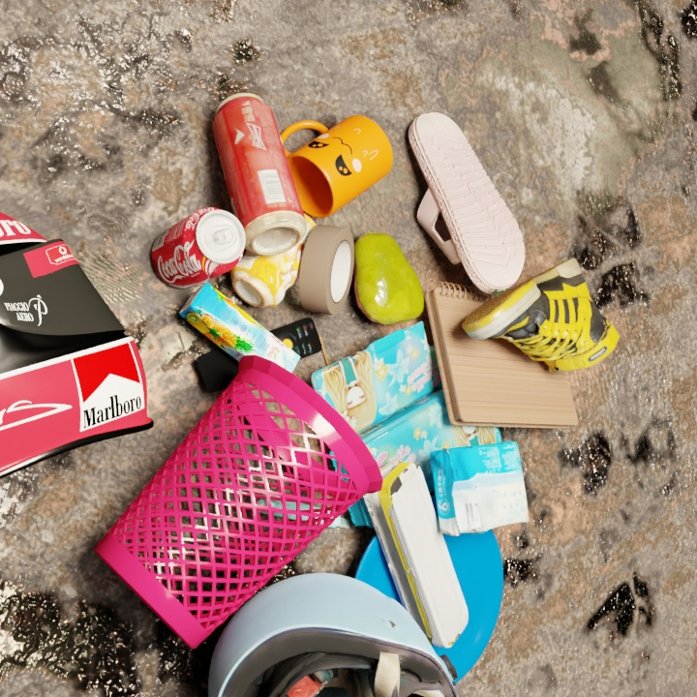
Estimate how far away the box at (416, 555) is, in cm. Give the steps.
Edges: (391, 467), (450, 647)
Actual span across the line of sight ≈ 20.1 cm
Span in the image = √((450 − 391)² + (647 − 467)²) = 189 px
Focal length ≈ 890 px
Distance from the camera = focal length × actual span / span in the image = 890 × 20.1 / 189 = 94.7 cm
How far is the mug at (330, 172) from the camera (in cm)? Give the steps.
Edges: (292, 175), (391, 145)
Actual span across the line of sight ≈ 11.4 cm
Span in the image = √((391 − 292)² + (175 − 145)²) = 103 px
Distance from the camera = focal length × actual span / span in the image = 890 × 11.4 / 103 = 98.5 cm
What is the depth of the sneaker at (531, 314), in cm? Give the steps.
Edges: (465, 333), (580, 267)
Actual span across the line of sight ≈ 15.2 cm
Span in the image = √((580 − 465)² + (333 − 267)²) = 133 px
Distance from the camera = focal length × actual span / span in the image = 890 × 15.2 / 133 = 101.7 cm
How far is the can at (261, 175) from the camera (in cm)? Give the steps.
Edges: (232, 95), (281, 253)
Actual span across the line of sight ≈ 16.7 cm
Span in the image = √((281 − 232)² + (253 − 95)²) = 165 px
Distance from the camera = focal length × actual span / span in the image = 890 × 16.7 / 165 = 90.1 cm
